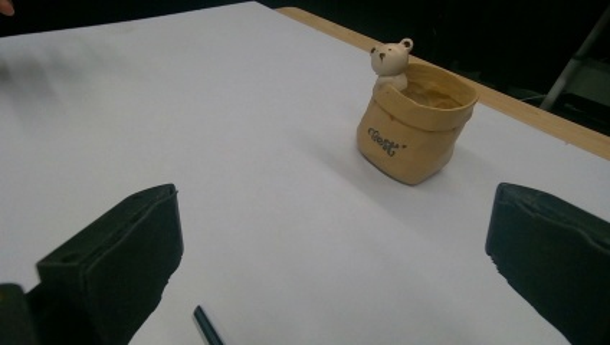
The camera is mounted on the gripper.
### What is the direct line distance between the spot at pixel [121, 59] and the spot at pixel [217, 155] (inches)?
9.9 inches

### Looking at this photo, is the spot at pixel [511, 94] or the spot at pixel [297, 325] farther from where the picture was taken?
the spot at pixel [511, 94]

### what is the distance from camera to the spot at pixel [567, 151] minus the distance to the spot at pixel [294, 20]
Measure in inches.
-9.9 inches

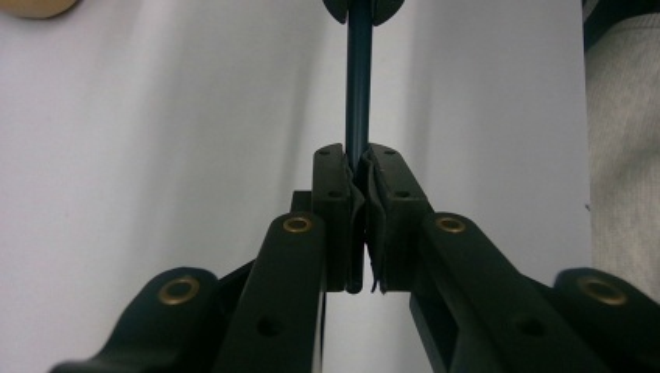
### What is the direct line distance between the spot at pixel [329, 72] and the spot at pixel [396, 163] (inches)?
4.6 inches

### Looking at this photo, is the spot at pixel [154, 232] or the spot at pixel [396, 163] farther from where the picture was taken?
the spot at pixel [154, 232]

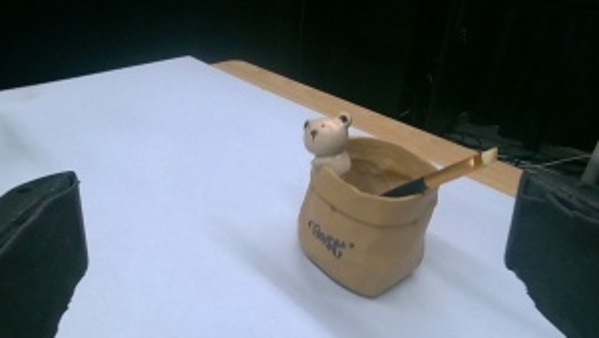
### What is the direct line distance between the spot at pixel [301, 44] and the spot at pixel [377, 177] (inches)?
55.9 inches

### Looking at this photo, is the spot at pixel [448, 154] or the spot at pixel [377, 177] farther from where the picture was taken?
the spot at pixel [448, 154]

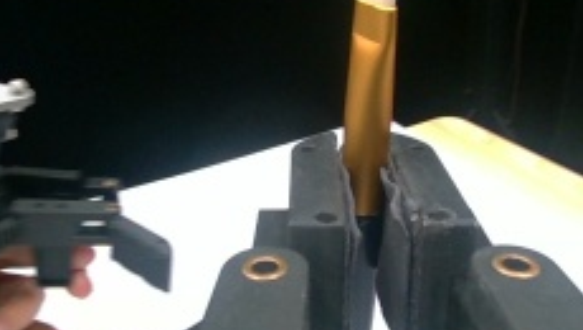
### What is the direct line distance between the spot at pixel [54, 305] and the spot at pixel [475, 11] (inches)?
52.3 inches

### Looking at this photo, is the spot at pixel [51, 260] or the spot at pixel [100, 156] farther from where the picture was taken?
the spot at pixel [100, 156]

